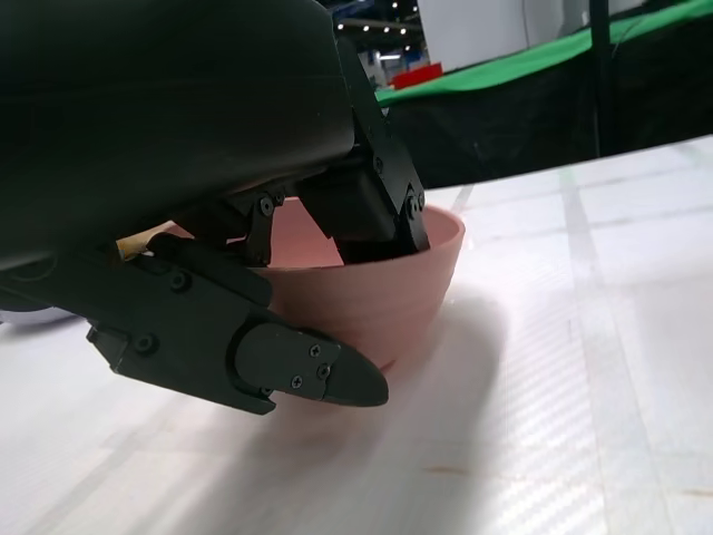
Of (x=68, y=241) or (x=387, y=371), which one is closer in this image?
(x=68, y=241)

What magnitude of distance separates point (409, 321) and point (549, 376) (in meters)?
0.053

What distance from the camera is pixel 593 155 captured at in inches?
27.81

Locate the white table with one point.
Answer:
(624, 369)

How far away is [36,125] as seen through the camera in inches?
2.02

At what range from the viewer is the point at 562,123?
69.9 cm

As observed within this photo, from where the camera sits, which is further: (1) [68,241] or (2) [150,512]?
(2) [150,512]

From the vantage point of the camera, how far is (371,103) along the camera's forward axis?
0.117 m

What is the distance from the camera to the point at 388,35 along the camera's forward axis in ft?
12.402

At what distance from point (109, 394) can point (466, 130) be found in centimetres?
66.2

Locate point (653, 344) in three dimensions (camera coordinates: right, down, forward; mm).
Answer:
(99, 26, 150)

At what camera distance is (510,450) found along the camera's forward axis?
124mm

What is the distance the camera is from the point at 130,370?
0.262ft

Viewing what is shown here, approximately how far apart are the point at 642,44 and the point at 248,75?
0.762m

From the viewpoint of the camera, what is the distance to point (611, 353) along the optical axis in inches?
5.96

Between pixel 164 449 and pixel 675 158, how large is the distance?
40.9 cm

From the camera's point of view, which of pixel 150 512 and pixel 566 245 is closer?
pixel 150 512

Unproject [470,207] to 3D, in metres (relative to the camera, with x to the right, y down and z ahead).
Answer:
(0.095, -0.052, 0.388)
